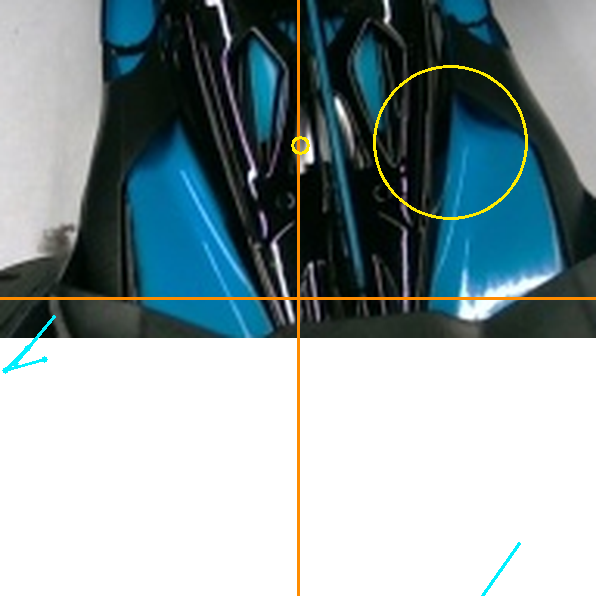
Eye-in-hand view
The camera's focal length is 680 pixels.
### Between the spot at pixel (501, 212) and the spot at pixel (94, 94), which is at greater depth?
The spot at pixel (94, 94).

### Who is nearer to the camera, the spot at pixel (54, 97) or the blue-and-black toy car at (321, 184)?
The blue-and-black toy car at (321, 184).

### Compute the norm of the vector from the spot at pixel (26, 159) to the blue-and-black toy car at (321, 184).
0.068 metres.

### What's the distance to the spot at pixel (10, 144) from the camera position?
0.123 metres.

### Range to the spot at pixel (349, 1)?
0.093 metres.

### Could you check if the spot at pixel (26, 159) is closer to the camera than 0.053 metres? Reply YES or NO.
NO.

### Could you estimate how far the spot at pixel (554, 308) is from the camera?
0.068 metres.

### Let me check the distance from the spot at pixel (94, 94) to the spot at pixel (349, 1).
0.060 metres.

